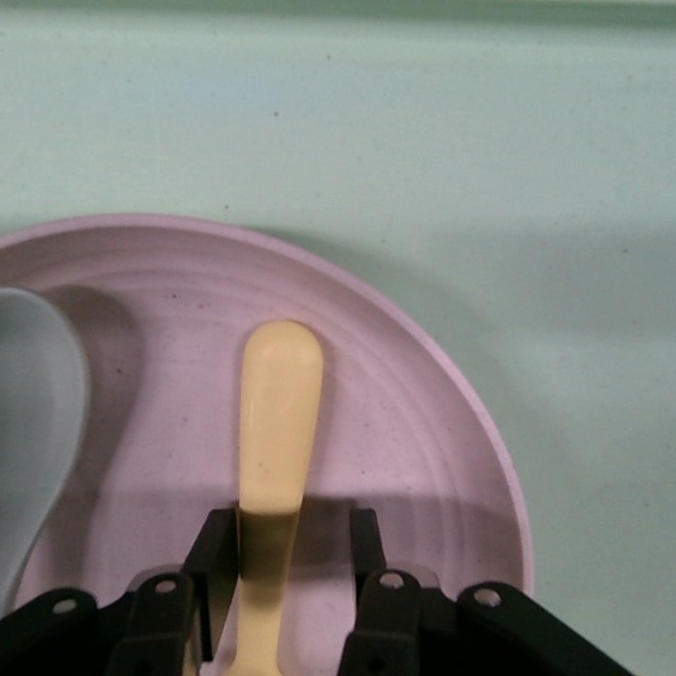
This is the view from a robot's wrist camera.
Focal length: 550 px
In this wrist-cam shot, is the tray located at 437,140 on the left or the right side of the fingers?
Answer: Right.
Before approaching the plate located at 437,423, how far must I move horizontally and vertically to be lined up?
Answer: Right by 4.1 centimetres, up by 3.8 centimetres.
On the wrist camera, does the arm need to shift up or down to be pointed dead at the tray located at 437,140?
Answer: Up.
